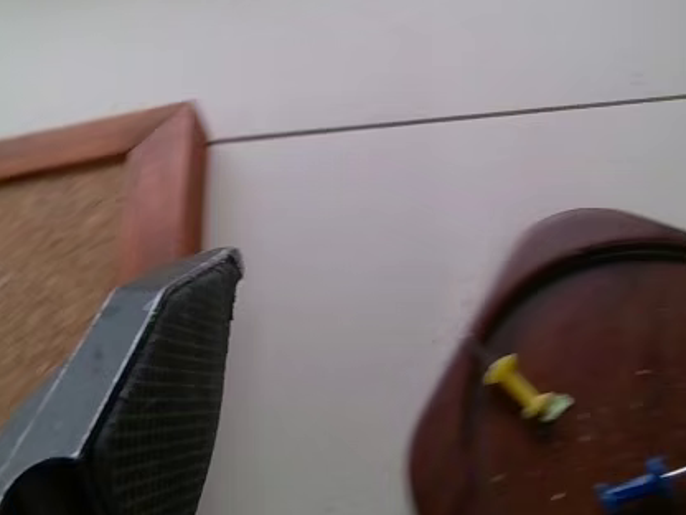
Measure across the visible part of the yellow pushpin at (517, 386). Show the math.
Actual size ≈ 1.8 cm
Opposite edges: (490, 365), (558, 417)
Apparent size = √((558 − 490)² + (417 − 365)²) = 86 px
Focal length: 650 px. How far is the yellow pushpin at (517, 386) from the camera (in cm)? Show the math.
Depth = focal length × actual size ÷ apparent size = 650 × 1.8 ÷ 86 = 13.6 cm
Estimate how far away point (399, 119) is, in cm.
21.0
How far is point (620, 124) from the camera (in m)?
0.20
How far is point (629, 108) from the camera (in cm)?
19.9
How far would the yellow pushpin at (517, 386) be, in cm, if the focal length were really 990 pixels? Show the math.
Depth = focal length × actual size ÷ apparent size = 990 × 1.8 ÷ 86 = 20.7 cm
